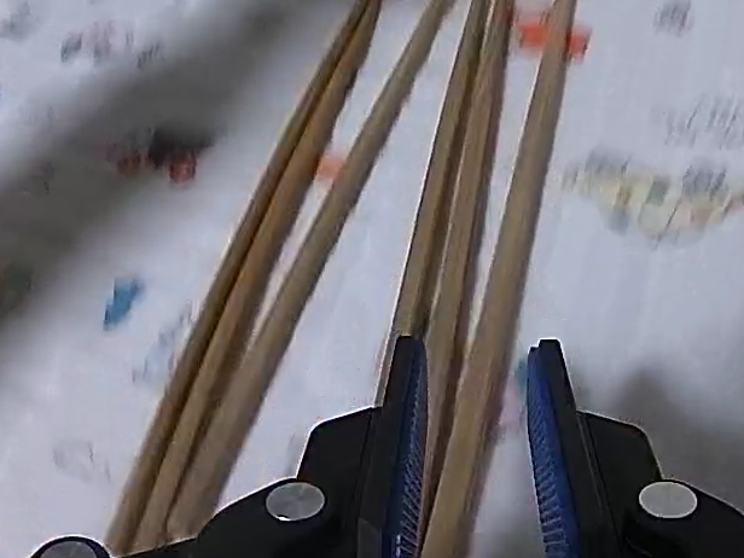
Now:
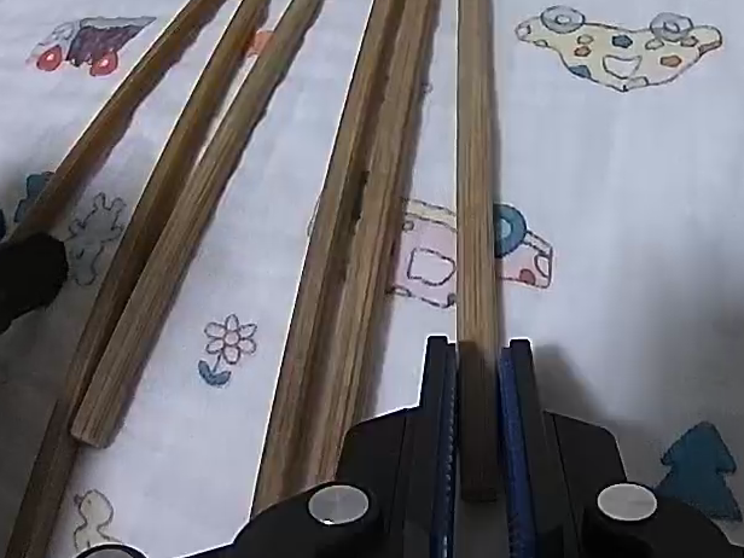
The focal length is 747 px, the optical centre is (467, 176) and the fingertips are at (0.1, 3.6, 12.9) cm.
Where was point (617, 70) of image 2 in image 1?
[652, 225]
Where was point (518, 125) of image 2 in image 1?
[563, 276]
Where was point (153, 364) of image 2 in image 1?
[237, 471]
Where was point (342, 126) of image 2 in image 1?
[408, 265]
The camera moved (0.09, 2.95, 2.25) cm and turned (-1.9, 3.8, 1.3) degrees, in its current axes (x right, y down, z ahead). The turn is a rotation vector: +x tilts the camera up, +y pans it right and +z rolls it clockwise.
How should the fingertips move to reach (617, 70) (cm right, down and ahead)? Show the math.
Same point in image 1: (652, 225)
Lens distortion: small
With the camera's turn undone = (652, 225) rotated by (1.9, -3.8, -1.3) degrees = (601, 196)
Shift in y = 196 - 70 = 126 px
Pixels from centre = 196 - 176 = 20 px
Depth = (focal length * move down - pixels from centre * move ahead) / shift = (747 * 2.95 - 20 * 2.25) / 126 = (2203.65 - 45) / 126 = 2158.65 / 126 = 17.1 cm
Right of the camera = (x - centre x) * depth / focal length = (617 - 467) * 17.1 / 747 = 3.4 cm
Down from the camera = (y - centre y) * depth / focal length = (70 - 176) * 17.1 / 747 = -2.4 cm
Offset = (right, down, depth) - fingertips = (3.4, -2.4, 17.1) - (0.1, 3.6, 12.9) = (3.3, -6.0, 4.2) cm
Between the fingers? no
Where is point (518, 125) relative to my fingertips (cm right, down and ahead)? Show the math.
Same point in image 1: (563, 276)
Lens distortion: small
With the camera's turn undone = (563, 276) rotated by (1.9, -3.8, -1.3) degrees = (515, 249)
Shift in y = 249 - 125 = 124 px
Pixels from centre = 249 - 176 = 73 px
Depth = (focal length * move down - pixels from centre * move ahead) / shift = (747 * 2.95 - 73 * 2.25) / 124 = (2203.65 - 164.25) / 124 = 2039.4 / 124 = 16.4 cm
Right of the camera = (x - centre x) * depth / focal length = (518 - 467) * 16.4 / 747 = 1.1 cm
Down from the camera = (y - centre y) * depth / focal length = (125 - 176) * 16.4 / 747 = -1.1 cm
Offset = (right, down, depth) - fingertips = (1.1, -1.1, 16.4) - (0.1, 3.6, 12.9) = (1.0, -4.7, 3.5) cm
Between the fingers? no
